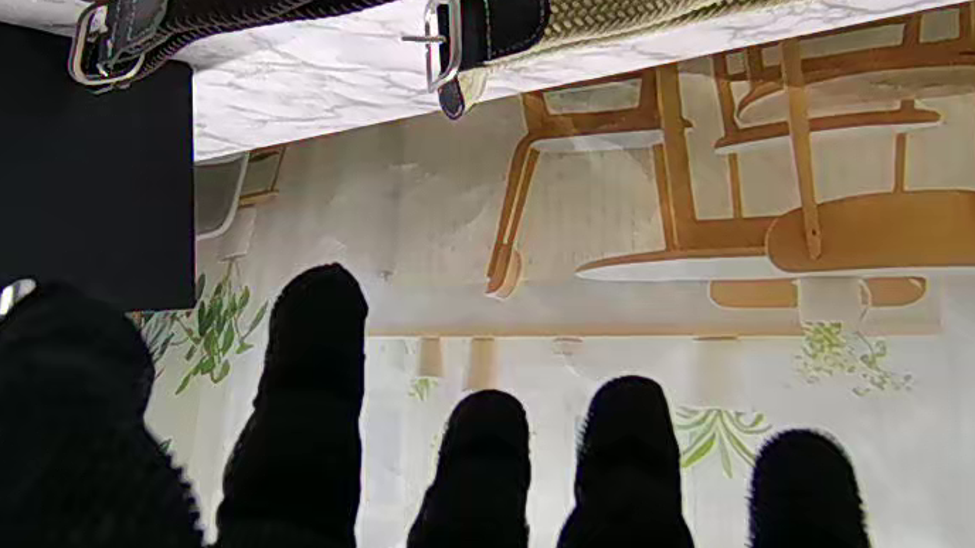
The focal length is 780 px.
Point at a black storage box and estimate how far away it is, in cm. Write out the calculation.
Position in the image: (17, 173)
Edge pixels: (14, 25), (18, 277)
Apparent size = √((18 - 14)² + (277 - 25)²) = 252 px
Actual size ≈ 12.4 cm
Distance from the camera = focal length × actual size / apparent size = 780 × 12.4 / 252 = 38.4 cm
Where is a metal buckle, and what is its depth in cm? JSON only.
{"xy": [440, 36], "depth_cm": 36.3}
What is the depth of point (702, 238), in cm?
63.5
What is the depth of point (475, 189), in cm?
75.3
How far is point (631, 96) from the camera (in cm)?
68.2
